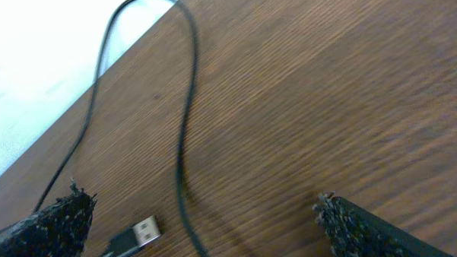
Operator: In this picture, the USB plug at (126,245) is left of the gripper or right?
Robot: Left, judging by the image.
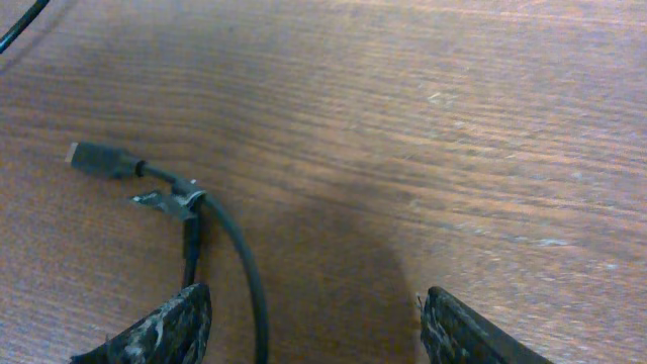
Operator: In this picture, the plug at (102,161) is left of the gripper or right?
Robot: Left, judging by the image.
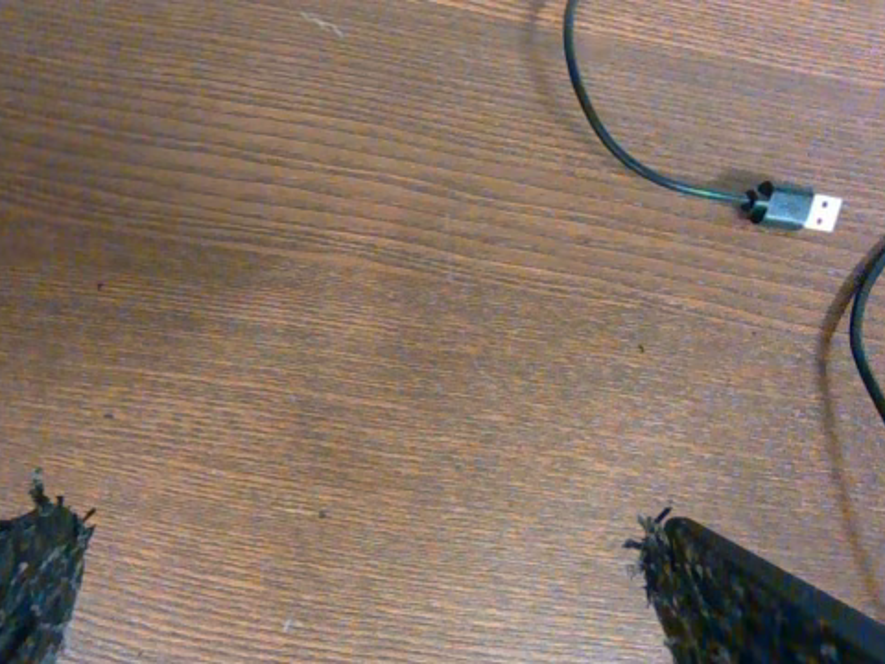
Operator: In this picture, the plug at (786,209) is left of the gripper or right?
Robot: Right, judging by the image.
